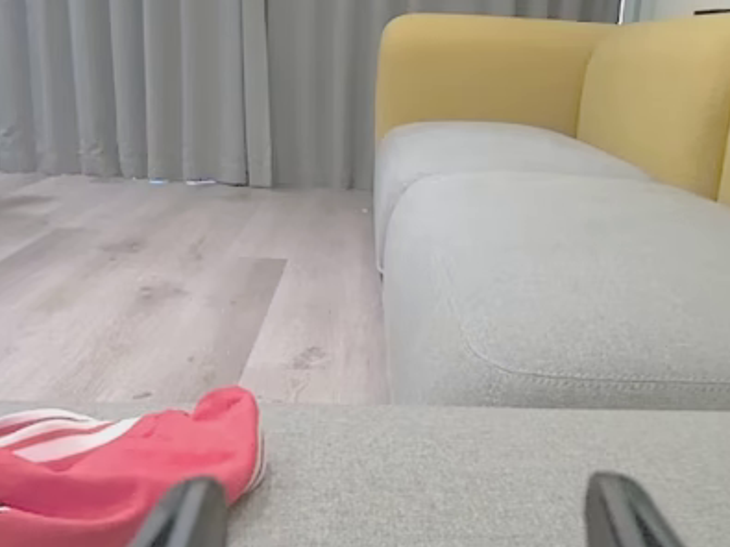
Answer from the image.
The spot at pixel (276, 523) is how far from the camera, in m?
About 0.350 meters

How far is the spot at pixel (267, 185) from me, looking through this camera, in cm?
About 381.1 centimeters

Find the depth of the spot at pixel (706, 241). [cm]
About 110.2 centimeters

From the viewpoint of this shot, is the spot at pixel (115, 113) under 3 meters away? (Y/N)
N

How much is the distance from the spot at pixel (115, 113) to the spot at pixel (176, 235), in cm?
About 125.5 centimeters

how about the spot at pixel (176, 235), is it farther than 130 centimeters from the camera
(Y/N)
Y

